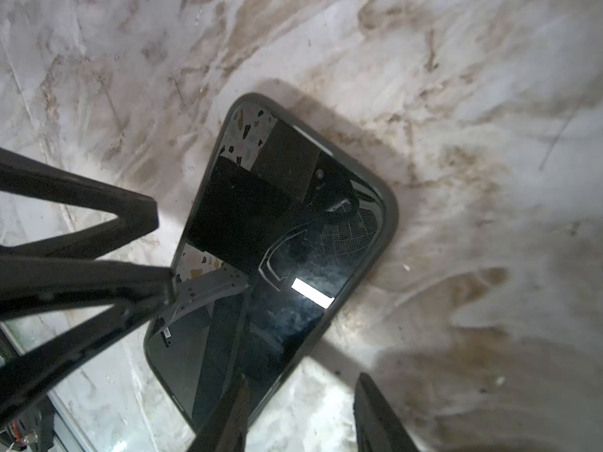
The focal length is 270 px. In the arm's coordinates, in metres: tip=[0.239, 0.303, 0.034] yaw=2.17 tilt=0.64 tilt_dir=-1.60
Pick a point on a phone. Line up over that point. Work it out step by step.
Phone: at (276, 247)
Going straight down, the gripper lands at: (320, 364)
Error right in the picture ~ -0.014 m
Error up in the picture ~ 0.046 m
Picture right, in the arm's axes = (cos(yaw), sin(yaw)) = (cos(2.17), sin(2.17)) = (-0.564, 0.826)
Picture up, in the arm's axes = (-sin(yaw), cos(yaw)) = (-0.826, -0.564)
Move = error right * picture right + error up * picture up = -0.014 * (-0.564, 0.826) + 0.046 * (-0.826, -0.564) = (-0.030, -0.038) m
Target = tip + move = (0.239, 0.303) + (-0.030, -0.038) = (0.209, 0.265) m
Distance to move = sqrt((-0.030)**2 + (-0.038)**2) = 0.048 m
Lined up before the move (within 0.02 m)? 0.048 >= 0.02, so no
